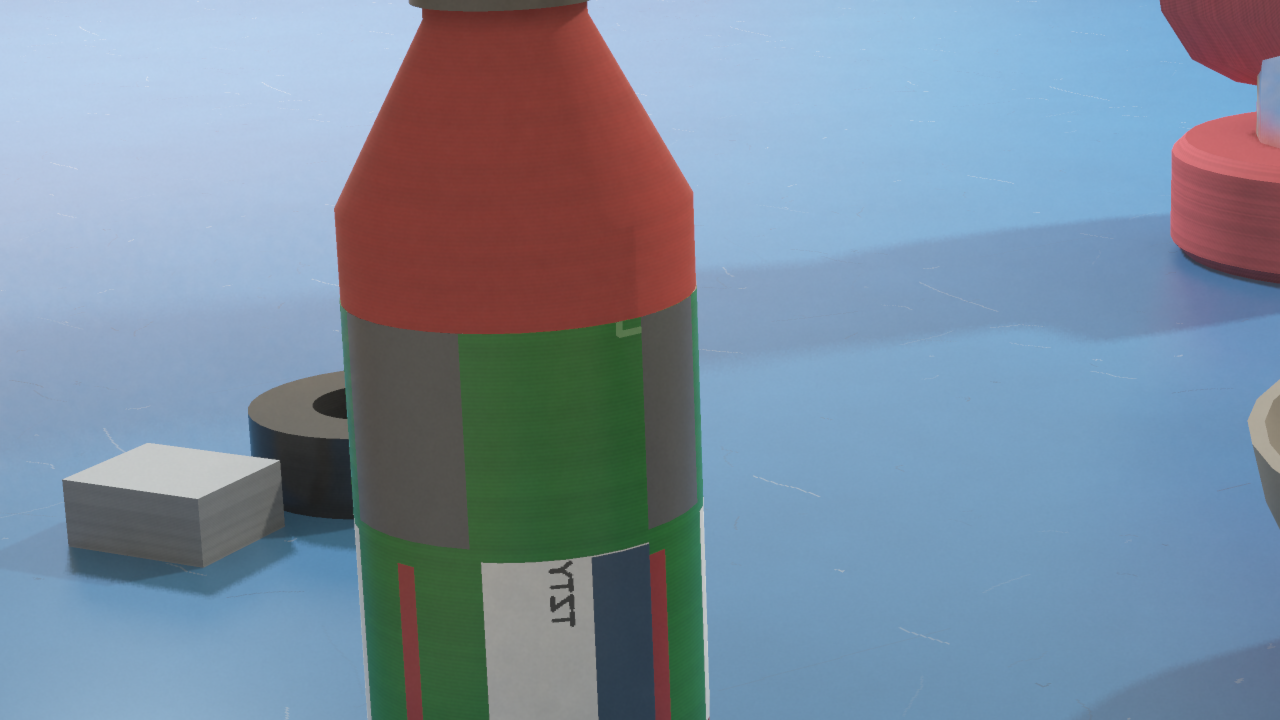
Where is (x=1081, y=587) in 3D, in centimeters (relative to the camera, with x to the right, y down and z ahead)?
(9.0, 4.6, 54.3)

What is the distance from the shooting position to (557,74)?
40.7cm

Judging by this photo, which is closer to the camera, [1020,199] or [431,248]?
[431,248]

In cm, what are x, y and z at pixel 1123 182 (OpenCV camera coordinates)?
(17.0, -6.3, 94.0)

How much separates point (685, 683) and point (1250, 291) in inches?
15.49

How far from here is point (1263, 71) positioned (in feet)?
2.66

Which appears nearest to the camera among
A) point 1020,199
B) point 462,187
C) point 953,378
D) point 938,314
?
point 462,187

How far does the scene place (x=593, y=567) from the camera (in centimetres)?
41.5

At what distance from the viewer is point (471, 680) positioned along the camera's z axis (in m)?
0.42

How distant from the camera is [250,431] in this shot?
620mm

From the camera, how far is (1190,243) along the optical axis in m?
0.81

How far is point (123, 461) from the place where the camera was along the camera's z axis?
599 millimetres

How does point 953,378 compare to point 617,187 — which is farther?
point 953,378

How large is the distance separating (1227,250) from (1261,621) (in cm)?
29.1

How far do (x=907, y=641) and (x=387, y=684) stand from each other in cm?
12.7

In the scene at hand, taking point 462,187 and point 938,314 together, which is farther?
point 938,314

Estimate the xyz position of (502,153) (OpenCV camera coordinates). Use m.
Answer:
(-0.021, -0.031, 0.402)

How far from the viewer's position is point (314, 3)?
4.961 feet

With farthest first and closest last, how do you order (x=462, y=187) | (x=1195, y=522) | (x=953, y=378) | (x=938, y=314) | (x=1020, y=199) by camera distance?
(x=1020, y=199) → (x=938, y=314) → (x=953, y=378) → (x=1195, y=522) → (x=462, y=187)

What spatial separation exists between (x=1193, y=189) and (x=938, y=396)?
0.541 ft

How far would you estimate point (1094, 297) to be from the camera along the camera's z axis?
779 millimetres

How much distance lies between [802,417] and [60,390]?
0.20 metres

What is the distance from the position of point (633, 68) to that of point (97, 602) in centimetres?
71.4
